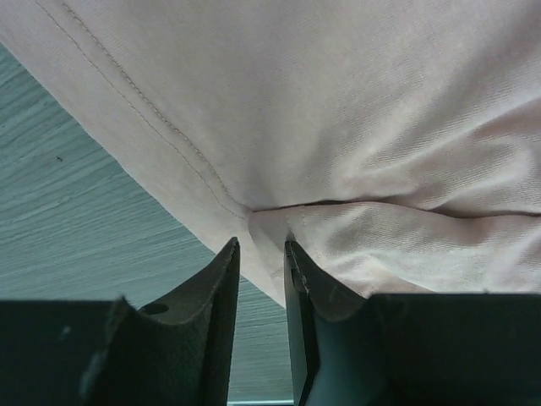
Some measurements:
Question: State the lateral offset of the fabric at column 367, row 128 with respect to the gripper tips. Measure in centimetres. Return JSON. Positive means right.
Answer: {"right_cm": 3.6}

Question: depth from camera for the fabric
Measure in centimetres. Return JSON.
Answer: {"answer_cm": 11.1}

